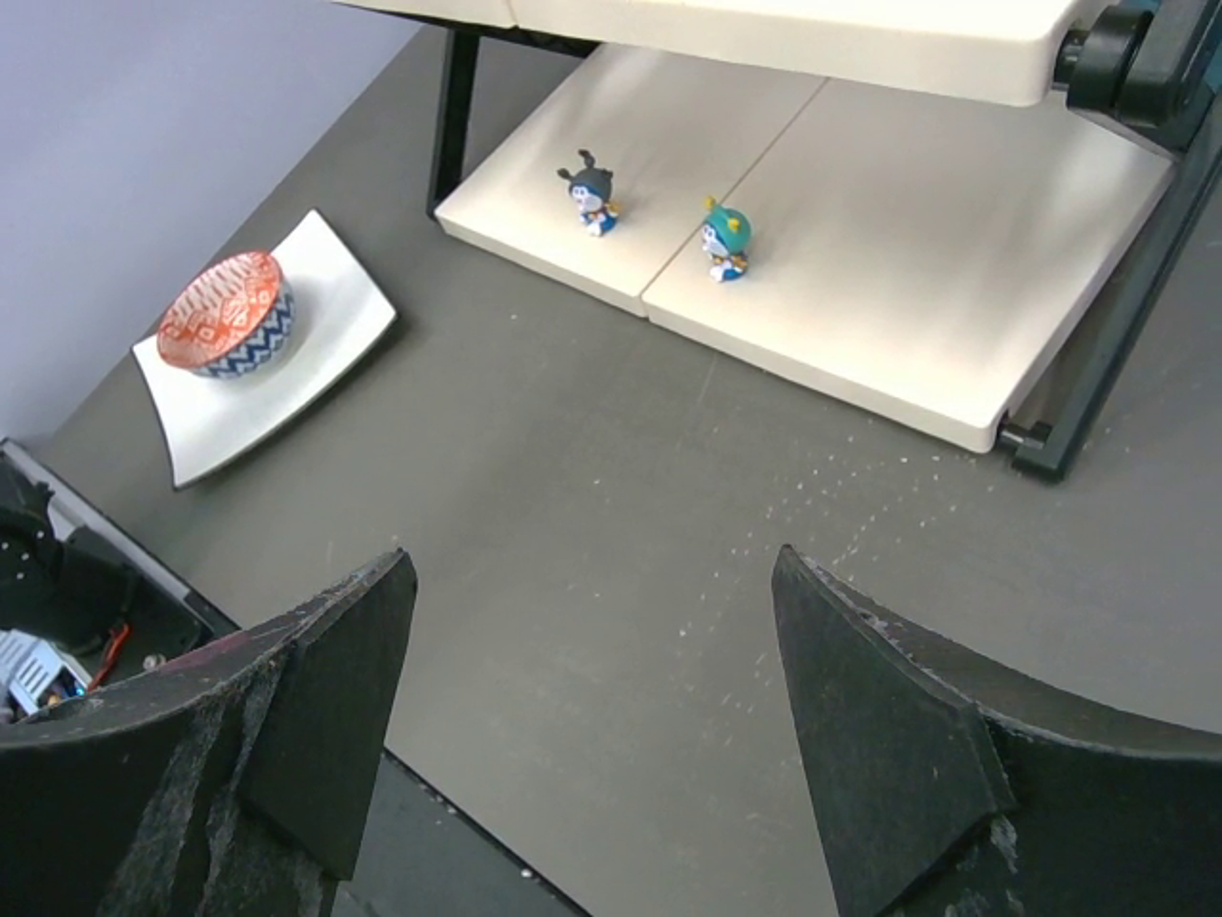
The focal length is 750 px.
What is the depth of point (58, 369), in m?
0.728
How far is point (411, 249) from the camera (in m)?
0.644
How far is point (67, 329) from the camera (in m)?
0.723
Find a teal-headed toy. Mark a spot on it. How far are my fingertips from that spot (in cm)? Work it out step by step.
Where the fingertips would meet: pixel (591, 566), depth ≈ 14.9 cm
Teal-headed toy: pixel (728, 228), depth ≈ 43.4 cm
Forward = object depth - fingertip depth = 43.4 - 14.9 = 28.5 cm
Right of the fingertips ≈ 7.2 cm
Down from the fingertips ≈ -15.7 cm
Straight-line distance = √(forward² + right² + down²) = √(28.5² + 7.2² + (-15.7)²) = 33.3 cm
